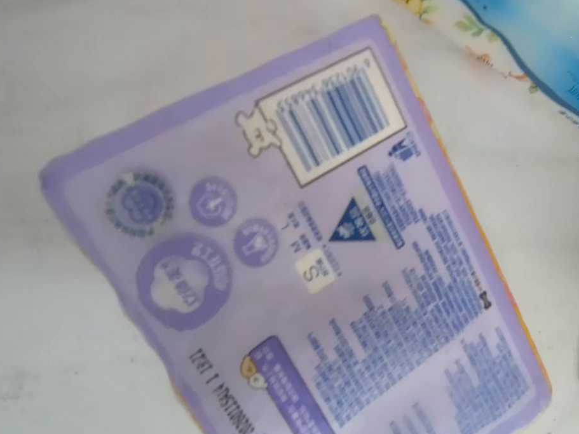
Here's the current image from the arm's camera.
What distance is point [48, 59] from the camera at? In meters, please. 0.171 meters
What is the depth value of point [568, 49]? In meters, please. 0.141 meters
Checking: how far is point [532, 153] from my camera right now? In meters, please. 0.186 meters
